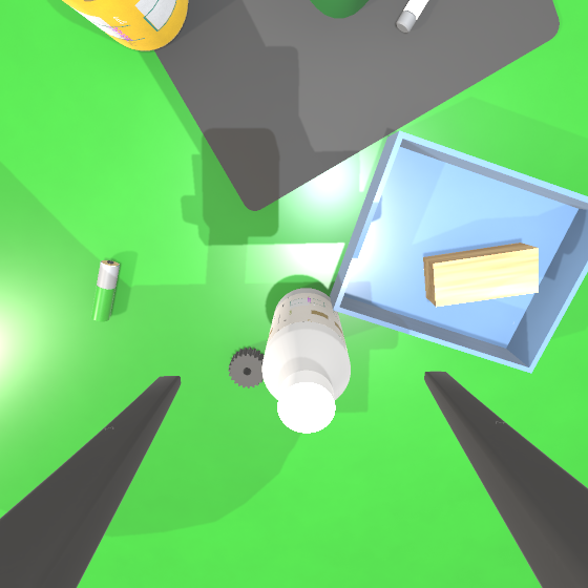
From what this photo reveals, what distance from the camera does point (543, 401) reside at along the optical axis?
348 millimetres

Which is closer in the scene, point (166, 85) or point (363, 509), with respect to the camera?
point (166, 85)

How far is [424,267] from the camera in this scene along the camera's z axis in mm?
312

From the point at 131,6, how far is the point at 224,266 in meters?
0.176

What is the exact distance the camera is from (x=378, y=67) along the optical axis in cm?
27.7

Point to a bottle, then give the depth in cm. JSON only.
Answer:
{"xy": [306, 360], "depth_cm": 21.8}

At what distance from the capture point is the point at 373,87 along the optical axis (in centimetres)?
28.1

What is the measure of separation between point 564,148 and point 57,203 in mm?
393

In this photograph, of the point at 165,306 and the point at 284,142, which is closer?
the point at 284,142

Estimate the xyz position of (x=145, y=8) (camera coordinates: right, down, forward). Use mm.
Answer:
(-86, -164, 225)

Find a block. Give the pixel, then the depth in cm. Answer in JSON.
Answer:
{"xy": [481, 274], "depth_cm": 28.9}

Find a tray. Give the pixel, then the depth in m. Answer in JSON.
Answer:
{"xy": [459, 218], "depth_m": 0.304}

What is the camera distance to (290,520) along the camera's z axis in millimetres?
393

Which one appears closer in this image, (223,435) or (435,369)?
(435,369)

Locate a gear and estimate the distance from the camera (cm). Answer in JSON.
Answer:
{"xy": [247, 368], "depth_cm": 34.6}

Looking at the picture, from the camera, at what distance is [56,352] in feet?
1.144

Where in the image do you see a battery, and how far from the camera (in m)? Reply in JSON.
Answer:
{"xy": [105, 290], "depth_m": 0.317}

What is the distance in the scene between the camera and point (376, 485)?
378 mm

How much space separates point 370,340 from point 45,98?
0.316 m

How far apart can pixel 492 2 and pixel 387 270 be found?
0.195 metres

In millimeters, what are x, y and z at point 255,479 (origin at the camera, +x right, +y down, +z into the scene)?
(-37, 181, 380)

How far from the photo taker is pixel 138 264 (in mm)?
324
